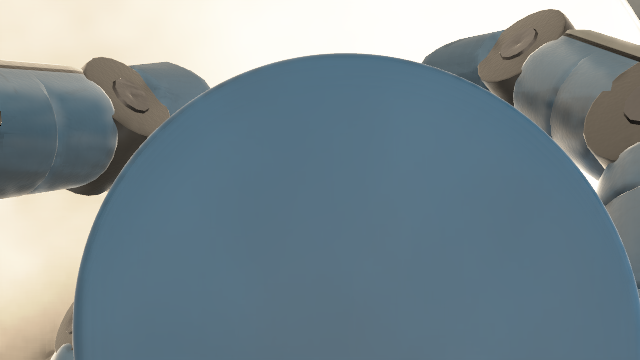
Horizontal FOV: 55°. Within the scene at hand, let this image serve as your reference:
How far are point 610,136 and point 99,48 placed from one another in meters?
0.172

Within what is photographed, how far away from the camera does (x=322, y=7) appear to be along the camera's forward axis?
19.6cm

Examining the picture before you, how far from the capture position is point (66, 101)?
0.082m

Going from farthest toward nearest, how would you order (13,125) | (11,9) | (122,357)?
(11,9) > (13,125) > (122,357)

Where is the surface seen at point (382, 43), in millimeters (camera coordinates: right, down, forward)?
(21, -45, 204)

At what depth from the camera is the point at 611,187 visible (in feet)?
0.216

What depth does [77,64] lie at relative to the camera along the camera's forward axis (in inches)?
8.02

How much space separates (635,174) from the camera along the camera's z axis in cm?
6.3

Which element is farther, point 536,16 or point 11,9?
point 11,9

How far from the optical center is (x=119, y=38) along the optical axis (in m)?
0.199

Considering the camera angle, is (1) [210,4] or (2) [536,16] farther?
(1) [210,4]

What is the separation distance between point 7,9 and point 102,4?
0.030 meters

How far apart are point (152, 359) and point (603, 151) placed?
5.6 centimetres

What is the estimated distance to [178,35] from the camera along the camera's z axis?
199 mm

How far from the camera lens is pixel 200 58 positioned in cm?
20.4

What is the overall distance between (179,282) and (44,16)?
0.607 ft

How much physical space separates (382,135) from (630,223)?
0.032 meters

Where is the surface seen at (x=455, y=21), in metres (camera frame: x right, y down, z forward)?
(0.044, -0.052, 0.200)

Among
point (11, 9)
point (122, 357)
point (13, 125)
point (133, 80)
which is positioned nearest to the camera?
point (122, 357)

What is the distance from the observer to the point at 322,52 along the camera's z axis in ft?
0.672

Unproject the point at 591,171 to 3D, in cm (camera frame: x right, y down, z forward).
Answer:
(3.6, -0.1, 8.0)

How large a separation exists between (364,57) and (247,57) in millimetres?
166

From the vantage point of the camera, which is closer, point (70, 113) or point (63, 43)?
point (70, 113)
